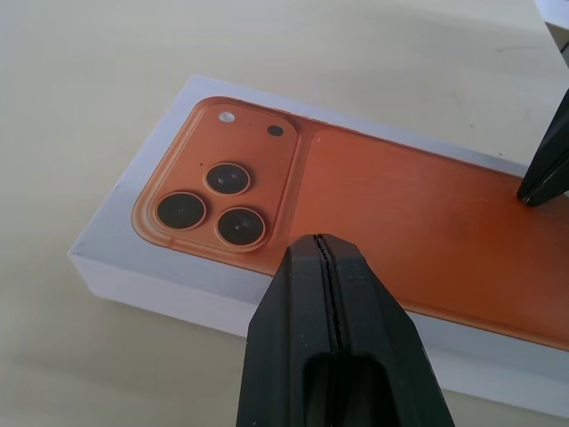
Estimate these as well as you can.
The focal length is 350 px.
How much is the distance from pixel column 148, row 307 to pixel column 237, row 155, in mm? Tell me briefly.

Around 59 mm.

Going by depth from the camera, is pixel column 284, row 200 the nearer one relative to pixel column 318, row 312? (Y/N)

N

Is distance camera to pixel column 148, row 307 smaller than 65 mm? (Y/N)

N

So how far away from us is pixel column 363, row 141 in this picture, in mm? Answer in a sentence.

The camera is 142 mm from pixel column 363, row 141.

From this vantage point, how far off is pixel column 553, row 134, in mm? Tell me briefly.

Roughly 123 mm from the viewpoint.

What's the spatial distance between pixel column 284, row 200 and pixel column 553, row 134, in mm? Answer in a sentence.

I'd say 98 mm.

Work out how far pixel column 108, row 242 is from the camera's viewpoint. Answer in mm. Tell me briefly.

98 mm from the camera.

